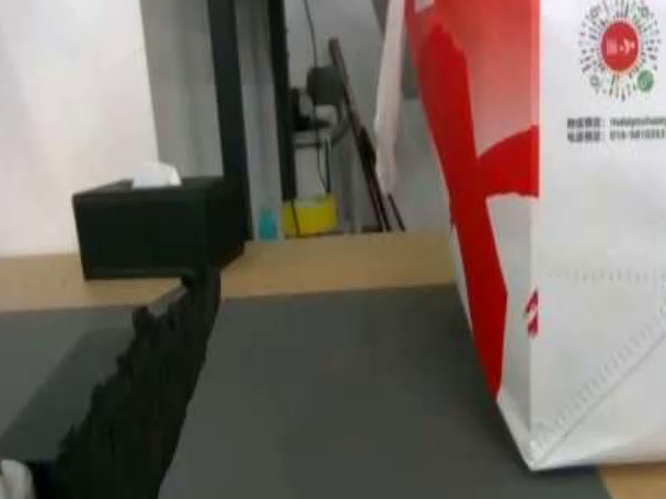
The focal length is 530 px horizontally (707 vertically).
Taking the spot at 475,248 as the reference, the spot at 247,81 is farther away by eighty-three centimetres.
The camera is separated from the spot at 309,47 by two hundred sixty-two centimetres.
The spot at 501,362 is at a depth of thirty-three centimetres.
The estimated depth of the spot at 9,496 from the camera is seven centimetres.
